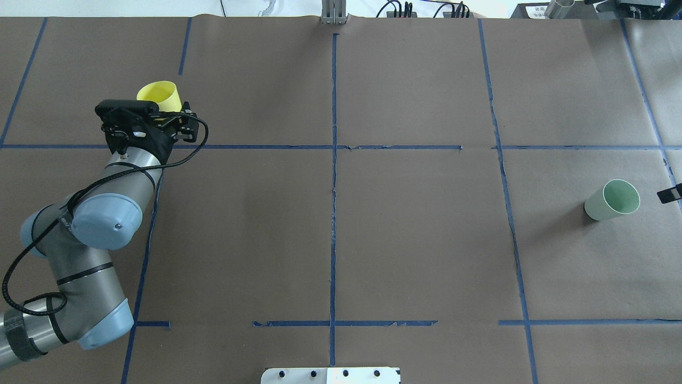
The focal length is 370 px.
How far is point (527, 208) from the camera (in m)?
0.847
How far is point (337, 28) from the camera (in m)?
1.020
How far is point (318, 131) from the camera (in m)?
0.910
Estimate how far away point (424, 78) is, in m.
0.971
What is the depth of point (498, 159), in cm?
88.9
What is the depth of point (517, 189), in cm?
86.1
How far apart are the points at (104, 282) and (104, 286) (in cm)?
0.6
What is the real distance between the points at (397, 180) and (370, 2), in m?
0.668
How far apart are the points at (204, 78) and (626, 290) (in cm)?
109.5
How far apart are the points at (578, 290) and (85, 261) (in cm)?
91.2
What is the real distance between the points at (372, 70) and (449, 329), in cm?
65.5
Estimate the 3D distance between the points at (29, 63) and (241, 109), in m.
0.587
